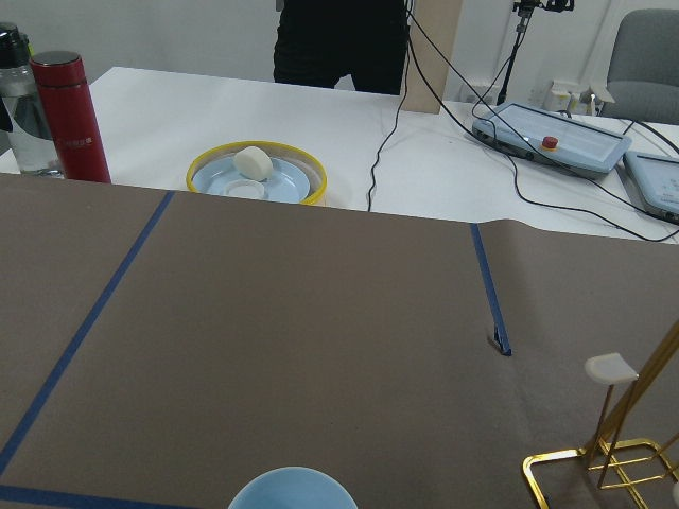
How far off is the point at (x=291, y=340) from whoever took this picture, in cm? 47.2 cm
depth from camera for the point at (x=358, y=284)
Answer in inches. 21.2 in
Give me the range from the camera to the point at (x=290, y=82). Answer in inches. 58.2 in
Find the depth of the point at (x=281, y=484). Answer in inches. 11.4 in
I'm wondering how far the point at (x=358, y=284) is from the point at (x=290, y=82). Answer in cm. 110.4 cm
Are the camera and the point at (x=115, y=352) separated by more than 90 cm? no
